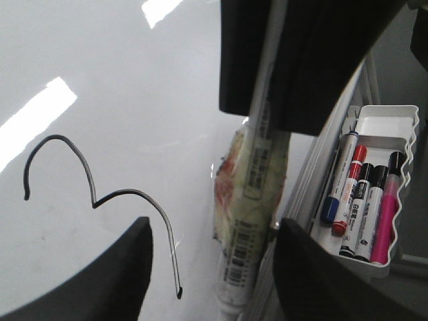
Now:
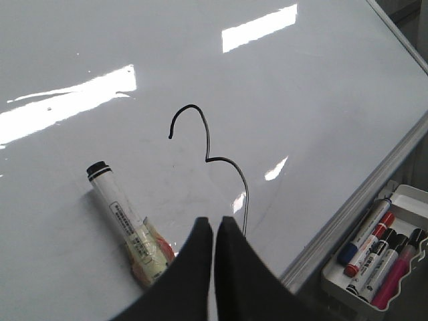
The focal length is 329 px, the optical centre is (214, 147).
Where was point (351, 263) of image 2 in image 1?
[336, 219]
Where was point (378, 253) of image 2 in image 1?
[361, 197]
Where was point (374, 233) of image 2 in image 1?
[350, 176]
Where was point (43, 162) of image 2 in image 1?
out of view
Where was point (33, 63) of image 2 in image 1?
out of view
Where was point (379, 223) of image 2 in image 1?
[352, 161]
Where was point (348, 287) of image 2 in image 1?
[341, 251]
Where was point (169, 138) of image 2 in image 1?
[25, 199]
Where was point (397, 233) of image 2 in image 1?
[374, 165]
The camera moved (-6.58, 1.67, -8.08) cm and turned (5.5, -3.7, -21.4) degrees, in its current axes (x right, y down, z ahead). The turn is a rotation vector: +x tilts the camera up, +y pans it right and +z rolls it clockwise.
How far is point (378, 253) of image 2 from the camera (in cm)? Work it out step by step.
Match in image 1: (361, 197)
Lens distortion: small
With the camera's turn undone = (361, 197) rotated by (-5.5, 3.7, 21.4) degrees = (355, 289)
Parallax in y = 289 − 253 = 36 px
Pixels from centre = 289 − 147 = 142 px
Depth = (focal length × move down − pixels from centre × move ahead) ÷ parallax = (329 × 1.67 − 142 × (-8.08)) ÷ 36 = (549.43 − (-1147.36)) ÷ 36 = 1696.79 ÷ 36 = 47.1 cm
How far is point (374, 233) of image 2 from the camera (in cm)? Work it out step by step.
Match in image 1: (350, 176)
Lens distortion: small
With the camera's turn undone = (350, 176) rotated by (-5.5, 3.7, 21.4) degrees = (351, 263)
Parallax in y = 263 − 233 = 30 px
Pixels from centre = 263 − 147 = 116 px
Depth = (focal length × move down − pixels from centre × move ahead) ÷ parallax = (329 × 1.67 − 116 × (-8.08)) ÷ 30 = (549.43 − (-937.28)) ÷ 30 = 1486.71 ÷ 30 = 49.6 cm
